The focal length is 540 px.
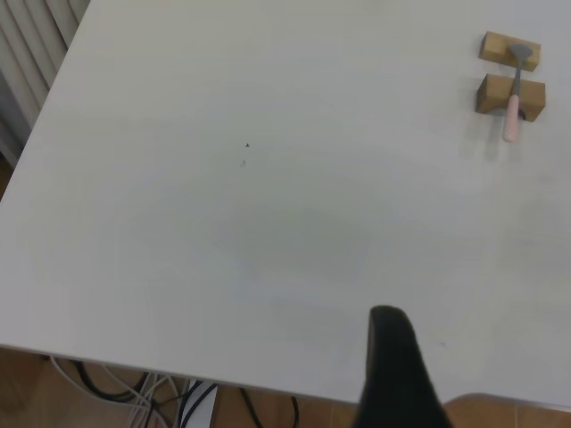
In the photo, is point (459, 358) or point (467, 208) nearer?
point (459, 358)

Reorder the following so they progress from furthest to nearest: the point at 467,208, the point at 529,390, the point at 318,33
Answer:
the point at 318,33 → the point at 467,208 → the point at 529,390

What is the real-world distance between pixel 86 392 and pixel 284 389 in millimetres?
982

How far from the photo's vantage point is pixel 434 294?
496 millimetres

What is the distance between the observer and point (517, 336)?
1.581 feet

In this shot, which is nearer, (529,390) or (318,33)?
(529,390)

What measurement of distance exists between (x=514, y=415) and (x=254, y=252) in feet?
3.430

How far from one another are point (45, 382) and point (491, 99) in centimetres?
118.3

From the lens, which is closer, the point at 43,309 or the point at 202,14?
the point at 43,309

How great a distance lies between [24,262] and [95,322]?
0.090 metres

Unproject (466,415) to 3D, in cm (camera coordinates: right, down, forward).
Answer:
(40.6, 45.4, 128.4)

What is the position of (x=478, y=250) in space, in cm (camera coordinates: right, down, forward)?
(17.6, 2.8, 51.6)

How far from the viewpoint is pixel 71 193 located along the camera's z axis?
1.741 ft

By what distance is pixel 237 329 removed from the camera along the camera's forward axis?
0.478 metres

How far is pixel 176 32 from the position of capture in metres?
0.623

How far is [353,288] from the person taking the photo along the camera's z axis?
49.7 centimetres

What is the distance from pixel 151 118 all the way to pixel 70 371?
3.087 feet

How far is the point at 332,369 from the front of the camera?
466 mm

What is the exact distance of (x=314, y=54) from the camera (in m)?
0.615

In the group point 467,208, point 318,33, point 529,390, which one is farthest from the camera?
point 318,33

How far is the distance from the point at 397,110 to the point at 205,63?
8.49 inches

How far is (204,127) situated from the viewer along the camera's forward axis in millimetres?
568

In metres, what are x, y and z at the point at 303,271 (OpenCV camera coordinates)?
(0.011, 0.047, 0.503)
